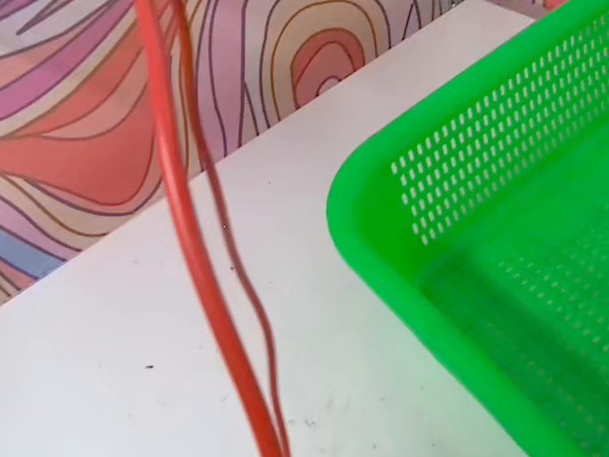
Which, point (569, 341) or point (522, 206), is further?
point (522, 206)

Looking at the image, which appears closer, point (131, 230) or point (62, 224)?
point (131, 230)

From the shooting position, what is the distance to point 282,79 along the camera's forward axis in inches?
25.95

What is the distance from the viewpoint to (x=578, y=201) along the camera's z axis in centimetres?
43.4

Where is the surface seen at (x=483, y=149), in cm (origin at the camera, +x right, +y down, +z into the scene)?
(12.4, -5.3, 42.6)

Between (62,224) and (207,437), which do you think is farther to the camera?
(62,224)

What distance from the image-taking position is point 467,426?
363 millimetres

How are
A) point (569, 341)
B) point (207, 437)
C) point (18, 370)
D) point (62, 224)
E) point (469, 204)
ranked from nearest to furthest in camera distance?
1. point (569, 341)
2. point (207, 437)
3. point (469, 204)
4. point (18, 370)
5. point (62, 224)

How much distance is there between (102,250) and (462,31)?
415 mm

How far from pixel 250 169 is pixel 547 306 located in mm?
290

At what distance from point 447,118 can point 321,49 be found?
0.994 ft

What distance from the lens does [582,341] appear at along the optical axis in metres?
0.370

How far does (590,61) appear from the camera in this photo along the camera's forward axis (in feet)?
1.452

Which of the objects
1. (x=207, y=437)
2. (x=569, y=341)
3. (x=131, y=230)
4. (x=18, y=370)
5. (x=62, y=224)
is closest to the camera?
(x=569, y=341)

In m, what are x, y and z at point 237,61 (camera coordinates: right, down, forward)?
(-0.072, -0.167, 0.622)

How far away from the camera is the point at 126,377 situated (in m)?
0.454

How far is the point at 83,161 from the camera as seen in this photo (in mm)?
591

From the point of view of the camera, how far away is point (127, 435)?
1.388 feet

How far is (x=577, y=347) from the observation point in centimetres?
36.9

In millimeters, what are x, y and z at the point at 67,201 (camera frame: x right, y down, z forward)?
(-244, -27, 605)

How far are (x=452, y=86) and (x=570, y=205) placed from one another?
0.390 feet

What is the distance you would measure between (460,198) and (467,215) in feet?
0.050

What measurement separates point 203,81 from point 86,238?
0.658ft
